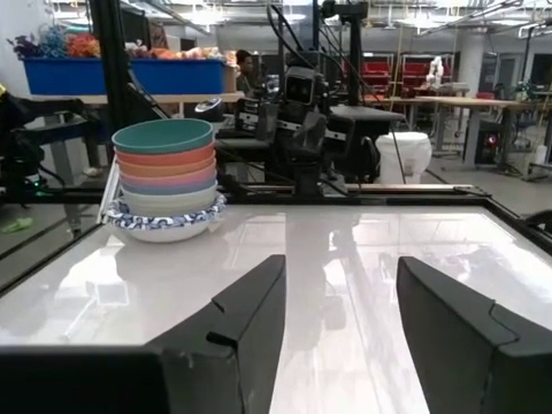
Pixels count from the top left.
I'd like the distance from the camera to point (497, 136). Measure in centimetres. Just the number.
491.9
What is the true 3D distance from point (319, 224) to point (421, 211), in centimetres? Just the number.
24.6
what depth is point (319, 224) at
Measure in centimetres. Just the number.
72.6
